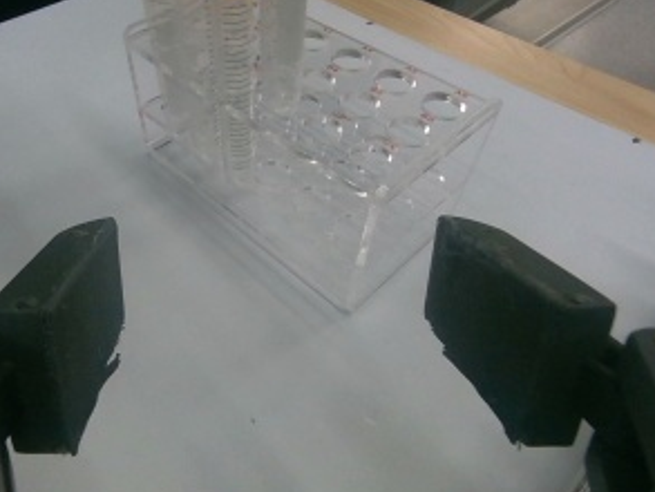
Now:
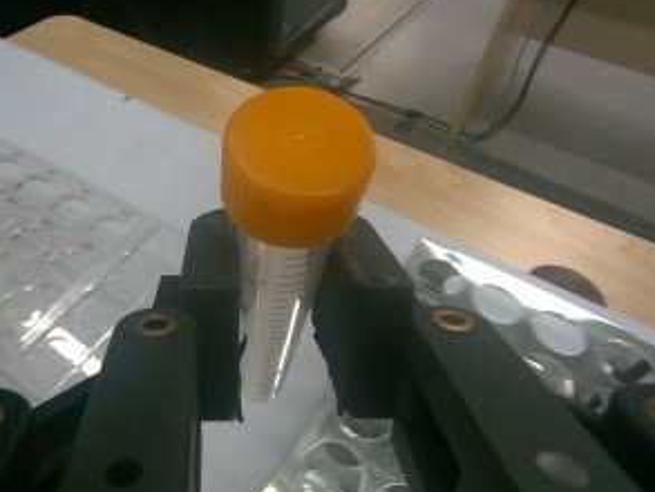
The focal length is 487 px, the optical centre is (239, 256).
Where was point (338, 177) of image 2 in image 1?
moved
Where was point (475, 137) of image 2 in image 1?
out of view
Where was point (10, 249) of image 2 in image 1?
[340, 110]
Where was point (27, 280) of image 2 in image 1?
[368, 139]
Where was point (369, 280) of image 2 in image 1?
on the gripper
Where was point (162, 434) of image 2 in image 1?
on the gripper
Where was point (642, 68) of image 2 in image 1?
out of view
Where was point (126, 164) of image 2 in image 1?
hidden
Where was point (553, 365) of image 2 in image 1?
out of view
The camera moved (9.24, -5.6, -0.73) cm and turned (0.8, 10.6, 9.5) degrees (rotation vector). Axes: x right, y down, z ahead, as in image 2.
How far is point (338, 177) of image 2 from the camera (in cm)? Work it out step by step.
In image 1: it moved, so can't triangulate
Depth by eye: about 5.8 cm
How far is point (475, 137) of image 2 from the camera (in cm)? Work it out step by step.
In image 1: out of view, so can't triangulate
Depth by eye: about 152.5 cm
